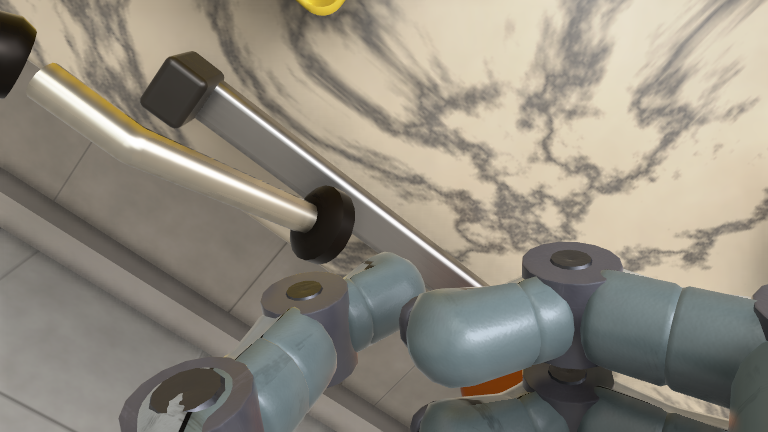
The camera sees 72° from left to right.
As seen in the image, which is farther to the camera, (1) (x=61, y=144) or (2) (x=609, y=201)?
(1) (x=61, y=144)

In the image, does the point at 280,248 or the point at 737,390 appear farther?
the point at 280,248

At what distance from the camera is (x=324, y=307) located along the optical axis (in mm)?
102

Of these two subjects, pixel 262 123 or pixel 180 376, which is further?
pixel 262 123

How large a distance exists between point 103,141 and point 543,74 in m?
0.265

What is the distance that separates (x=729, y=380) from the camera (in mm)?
70

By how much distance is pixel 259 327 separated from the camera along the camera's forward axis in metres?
0.102

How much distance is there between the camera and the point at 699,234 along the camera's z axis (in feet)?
1.281

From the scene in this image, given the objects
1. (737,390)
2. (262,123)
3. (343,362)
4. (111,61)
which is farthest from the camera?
(111,61)

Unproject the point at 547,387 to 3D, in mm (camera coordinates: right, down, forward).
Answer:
(29, 31, 94)

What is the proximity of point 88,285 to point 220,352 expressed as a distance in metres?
0.352

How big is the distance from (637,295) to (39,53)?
37.8cm

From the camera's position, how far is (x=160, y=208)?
4.208ft

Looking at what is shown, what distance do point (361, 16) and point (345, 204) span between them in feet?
0.457

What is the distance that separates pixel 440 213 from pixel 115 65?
0.775 ft

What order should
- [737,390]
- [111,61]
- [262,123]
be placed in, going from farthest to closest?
[111,61], [262,123], [737,390]

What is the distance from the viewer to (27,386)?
966 mm

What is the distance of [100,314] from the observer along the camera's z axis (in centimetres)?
120.8

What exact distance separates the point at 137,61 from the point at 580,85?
0.288 m

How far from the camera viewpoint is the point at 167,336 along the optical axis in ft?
4.254

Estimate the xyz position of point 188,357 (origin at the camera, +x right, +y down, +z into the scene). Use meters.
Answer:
(-0.480, 0.348, 1.291)

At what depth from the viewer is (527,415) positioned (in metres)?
0.090

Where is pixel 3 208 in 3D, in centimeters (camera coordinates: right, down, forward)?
(-86.1, -1.7, 118.8)
